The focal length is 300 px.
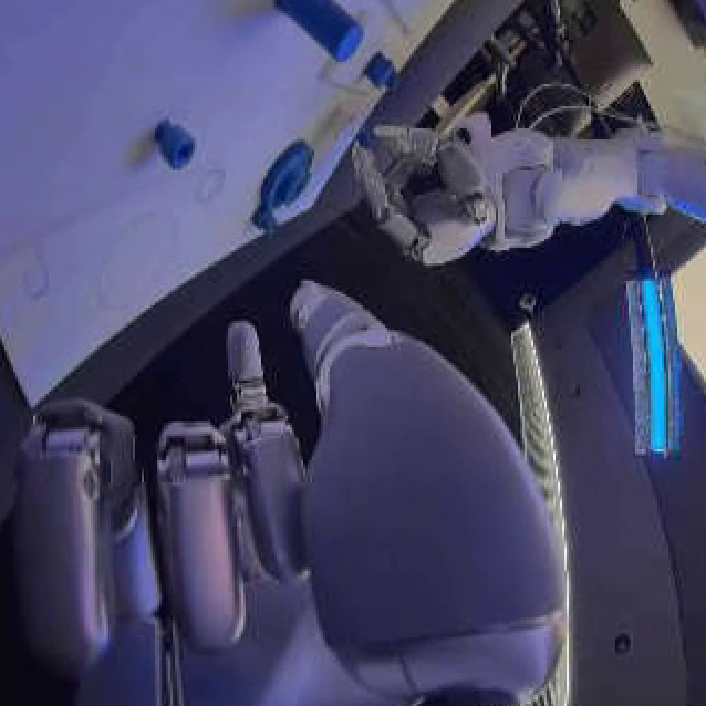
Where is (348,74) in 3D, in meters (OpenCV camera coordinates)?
(0.000, -0.193, 0.219)

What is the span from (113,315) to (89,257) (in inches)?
2.49

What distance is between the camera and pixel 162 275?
19.8 centimetres

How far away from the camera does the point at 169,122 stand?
102mm

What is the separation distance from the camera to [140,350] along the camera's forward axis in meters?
0.256

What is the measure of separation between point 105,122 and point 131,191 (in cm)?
4.2

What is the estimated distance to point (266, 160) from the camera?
0.222 metres

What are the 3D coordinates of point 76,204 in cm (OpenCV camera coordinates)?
(-11.7, -5.6, 8.9)

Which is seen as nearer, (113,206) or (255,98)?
(113,206)

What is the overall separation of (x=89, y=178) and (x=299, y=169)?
0.195m

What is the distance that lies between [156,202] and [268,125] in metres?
0.093

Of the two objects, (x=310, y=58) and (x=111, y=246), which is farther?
(x=310, y=58)

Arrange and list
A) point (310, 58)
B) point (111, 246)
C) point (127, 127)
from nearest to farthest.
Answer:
point (127, 127) → point (111, 246) → point (310, 58)

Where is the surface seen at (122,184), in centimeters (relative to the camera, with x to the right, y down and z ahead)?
(-10.7, -6.8, 10.9)

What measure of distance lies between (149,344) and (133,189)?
190mm

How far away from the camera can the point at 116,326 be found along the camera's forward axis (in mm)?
177

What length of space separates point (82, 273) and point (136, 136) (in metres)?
0.067

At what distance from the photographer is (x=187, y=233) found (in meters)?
0.192

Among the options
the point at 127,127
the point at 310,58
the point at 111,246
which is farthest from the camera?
the point at 310,58

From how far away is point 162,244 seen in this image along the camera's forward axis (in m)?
0.173

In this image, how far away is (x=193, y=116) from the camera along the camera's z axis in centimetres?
12.1

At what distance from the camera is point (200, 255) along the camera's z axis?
23.4 cm

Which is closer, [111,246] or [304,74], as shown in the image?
[111,246]
